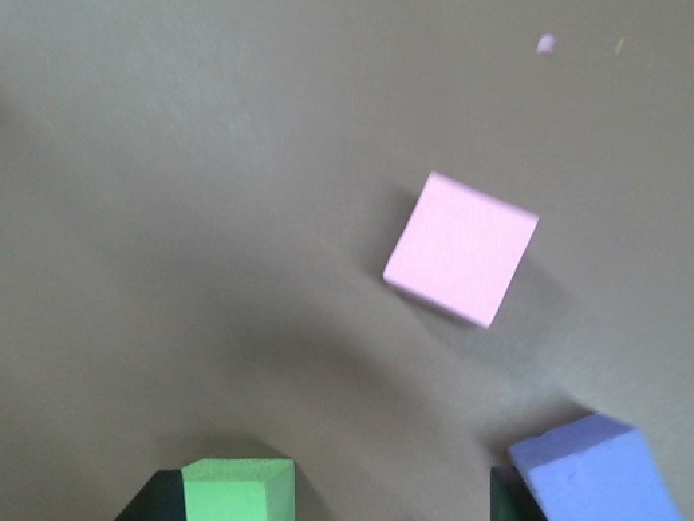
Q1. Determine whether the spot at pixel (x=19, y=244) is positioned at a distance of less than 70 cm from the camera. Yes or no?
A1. Yes

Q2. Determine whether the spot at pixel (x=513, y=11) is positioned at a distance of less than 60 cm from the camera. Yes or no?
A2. Yes

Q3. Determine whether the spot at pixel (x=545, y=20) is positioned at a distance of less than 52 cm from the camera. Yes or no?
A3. Yes

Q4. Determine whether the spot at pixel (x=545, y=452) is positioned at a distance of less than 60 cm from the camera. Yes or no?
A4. Yes

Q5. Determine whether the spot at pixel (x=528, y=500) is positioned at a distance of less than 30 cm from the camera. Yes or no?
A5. Yes

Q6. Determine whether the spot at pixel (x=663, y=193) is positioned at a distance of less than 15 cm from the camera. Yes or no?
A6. No

